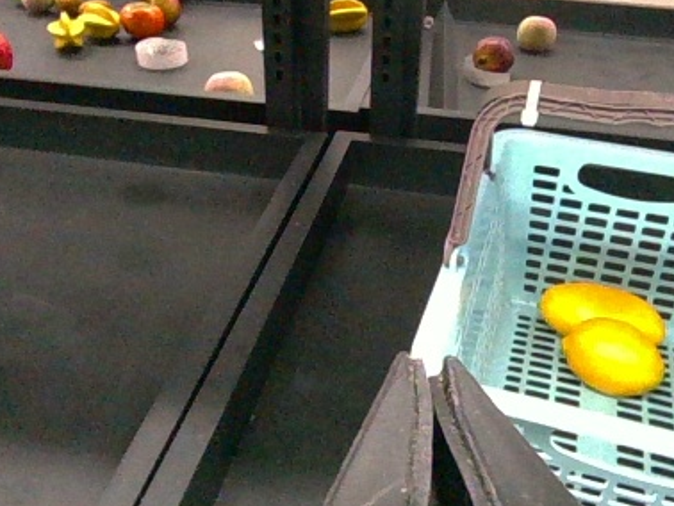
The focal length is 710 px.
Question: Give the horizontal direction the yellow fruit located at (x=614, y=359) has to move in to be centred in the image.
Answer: left

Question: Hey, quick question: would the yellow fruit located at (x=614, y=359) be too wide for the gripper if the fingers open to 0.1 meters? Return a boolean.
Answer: False

